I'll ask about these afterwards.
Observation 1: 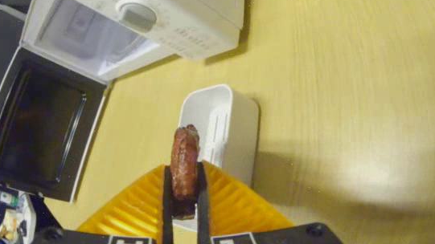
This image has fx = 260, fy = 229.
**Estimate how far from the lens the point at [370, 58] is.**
0.197 m.

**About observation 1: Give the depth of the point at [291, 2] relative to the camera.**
0.275 m.

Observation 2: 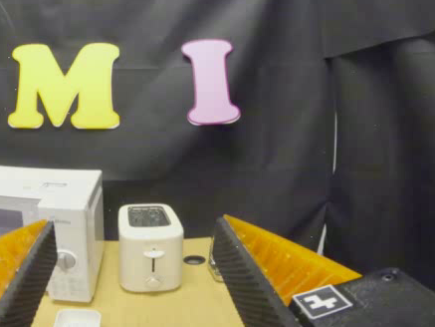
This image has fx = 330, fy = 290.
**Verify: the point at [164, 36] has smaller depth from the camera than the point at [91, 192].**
No.

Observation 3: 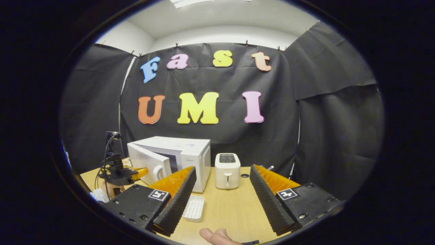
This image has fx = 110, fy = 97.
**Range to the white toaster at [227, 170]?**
0.465 m.

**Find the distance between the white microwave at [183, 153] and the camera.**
0.415 m.

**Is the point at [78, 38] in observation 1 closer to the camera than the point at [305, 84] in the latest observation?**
Yes.

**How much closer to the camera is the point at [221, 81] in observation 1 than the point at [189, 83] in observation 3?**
0.595 m.

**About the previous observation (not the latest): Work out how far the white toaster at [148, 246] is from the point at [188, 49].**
0.697 m.

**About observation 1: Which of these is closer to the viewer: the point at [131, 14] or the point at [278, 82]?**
The point at [131, 14].

